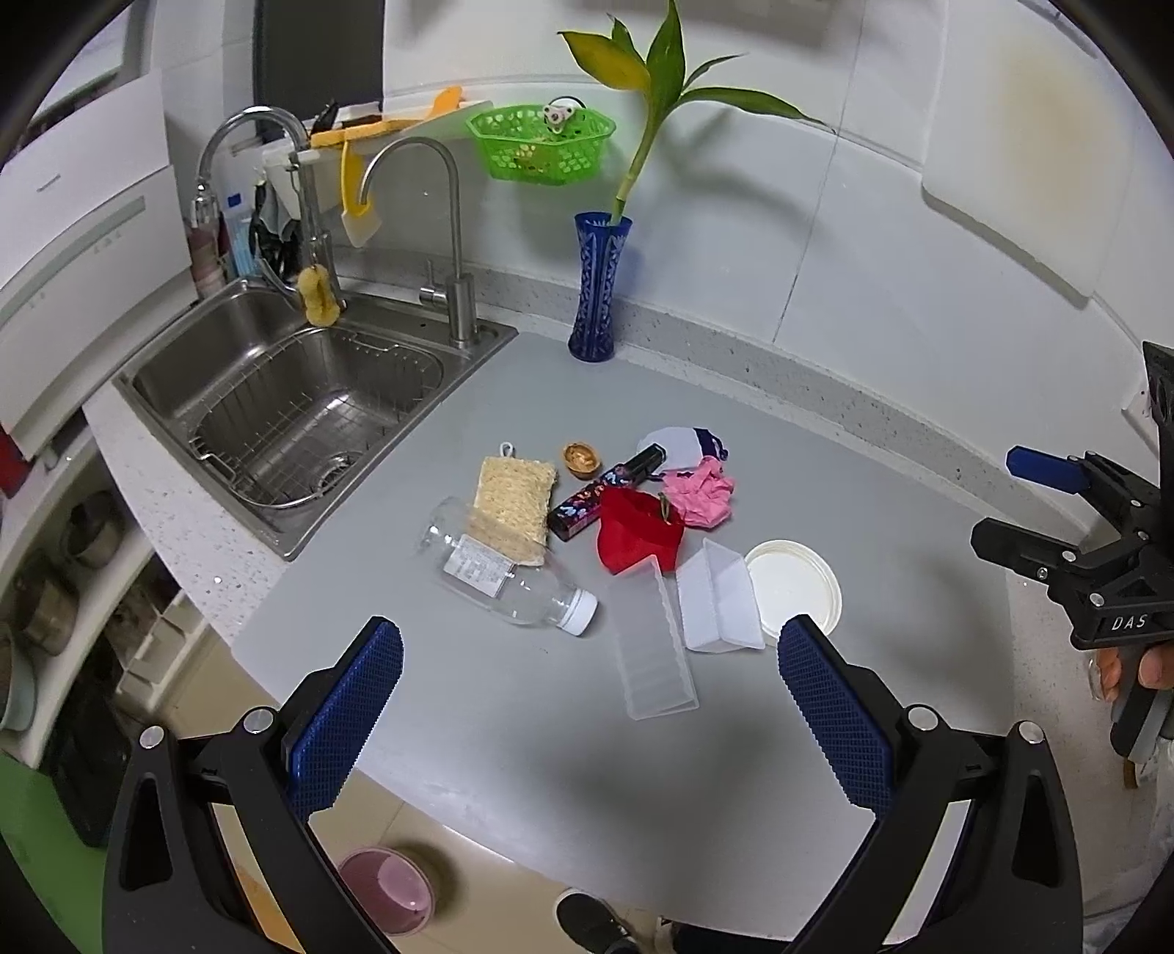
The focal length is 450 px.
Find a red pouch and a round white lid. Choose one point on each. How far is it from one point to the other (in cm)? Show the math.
Red pouch: at (633, 531), depth ≈ 32.4 cm
Round white lid: at (580, 610), depth ≈ 29.8 cm
Offset in the image plane ≈ 6.4 cm
Depth offset = 32.4 - 29.8 = 2.6 cm
Distance = √(offset in the image plane² + depth offset²) = √(6.4² + 2.6²) = 6.9 cm
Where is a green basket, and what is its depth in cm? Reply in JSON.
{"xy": [515, 144], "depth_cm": 33.3}
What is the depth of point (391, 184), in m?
0.516
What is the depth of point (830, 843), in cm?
21.9
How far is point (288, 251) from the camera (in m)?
0.641
